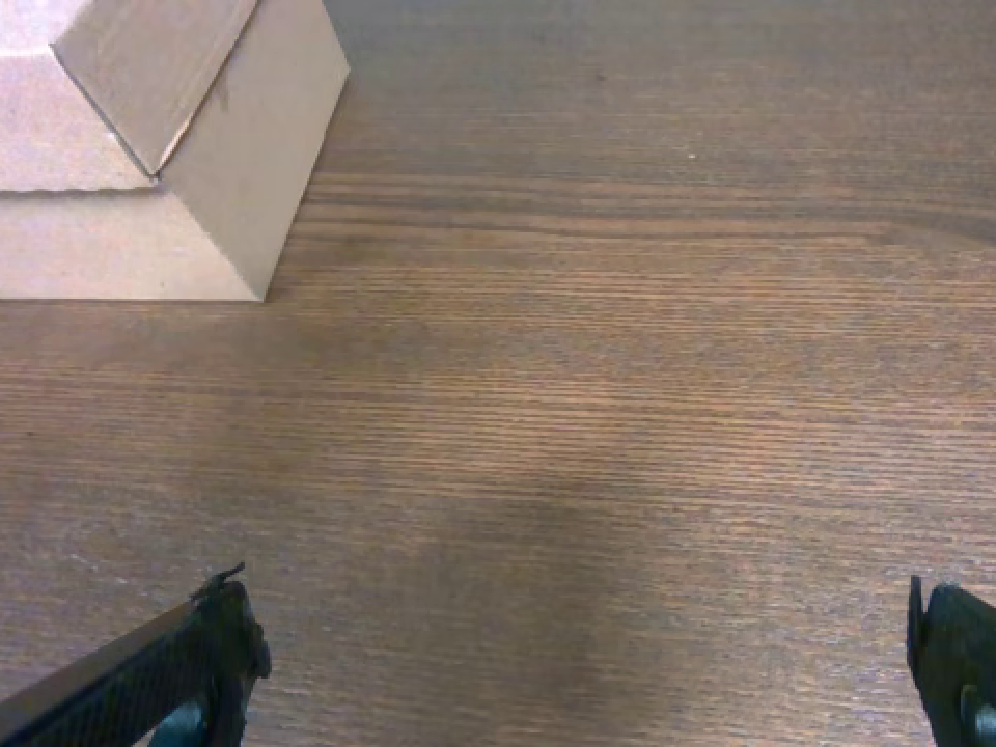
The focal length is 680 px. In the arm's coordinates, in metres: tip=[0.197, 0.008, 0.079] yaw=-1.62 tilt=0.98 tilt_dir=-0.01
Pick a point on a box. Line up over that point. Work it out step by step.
Box: pixel (131, 113)
Where the gripper would land: (608, 691)
Gap right in the picture ≈ -0.124 m
Gap up in the picture ≈ 0.131 m
Picture right, in the arm's axes = (cos(yaw), sin(yaw)) = (cos(-1.62), sin(-1.62)) = (-0.049, -0.999)
Picture up, in the arm's axes = (-sin(yaw), cos(yaw)) = (0.999, -0.049)
Move = gap right × picture right + gap up × picture up = -0.124 × (-0.049, -0.999) + 0.131 × (0.999, -0.049) = (0.137, 0.117) m
New position = tip + move = (0.197, 0.008) + (0.137, 0.117) = (0.334, 0.125) m
Length of the move = √(0.137² + 0.117²) = 0.180 m
Already lined up (within 0.02 m)? 0.180 ≥ 0.02, so no
